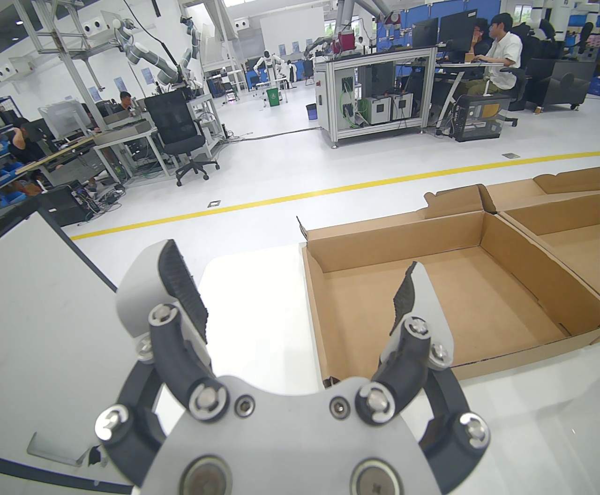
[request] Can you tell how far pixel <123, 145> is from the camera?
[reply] 339.1 centimetres
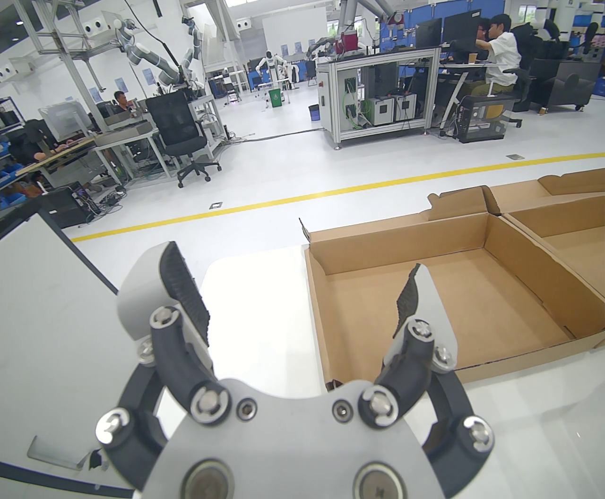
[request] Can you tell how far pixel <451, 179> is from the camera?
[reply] 197.8 centimetres
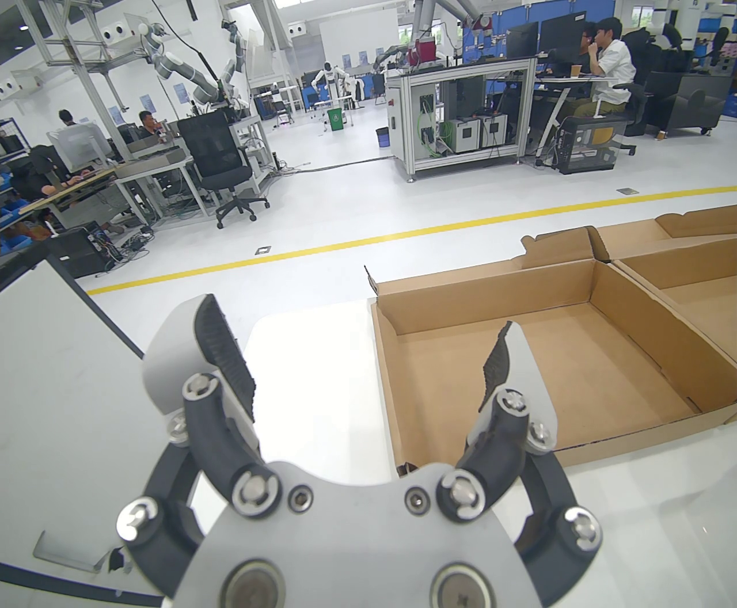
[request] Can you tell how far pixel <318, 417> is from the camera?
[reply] 34.4 centimetres
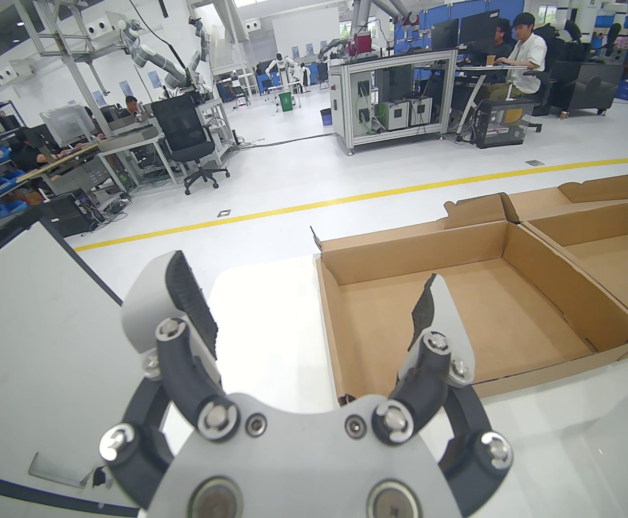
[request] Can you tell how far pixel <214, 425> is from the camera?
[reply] 5.8 centimetres
